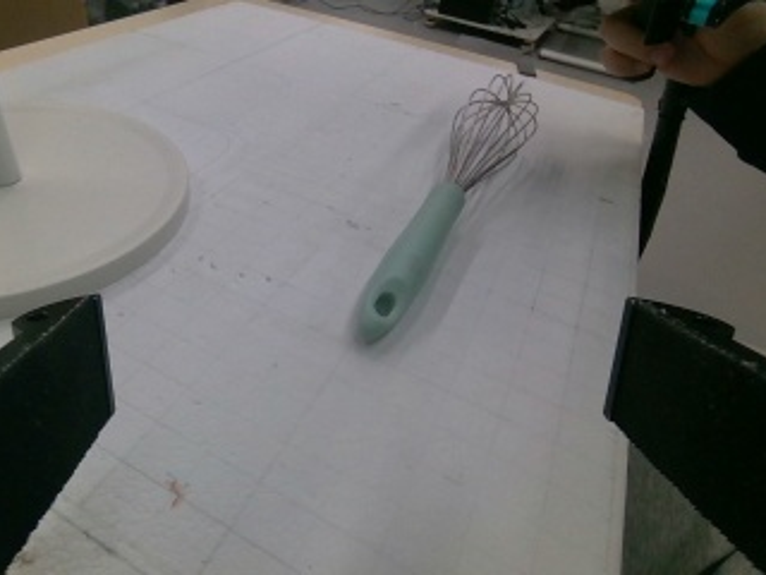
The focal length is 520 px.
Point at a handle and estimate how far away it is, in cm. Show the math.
Pixel: (400, 276)
Endpoints: (388, 249), (427, 273)
Apparent span = √((427 − 388)² + (273 − 249)²) = 46 px
True span ≈ 2.3 cm
Distance from the camera = focal length × true span ÷ apparent span = 520 × 2.3 ÷ 46 = 26.0 cm
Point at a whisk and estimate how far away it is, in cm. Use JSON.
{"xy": [494, 125], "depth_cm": 46.0}
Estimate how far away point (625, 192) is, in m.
0.390
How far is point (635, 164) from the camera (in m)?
0.431
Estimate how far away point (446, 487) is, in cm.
19.5
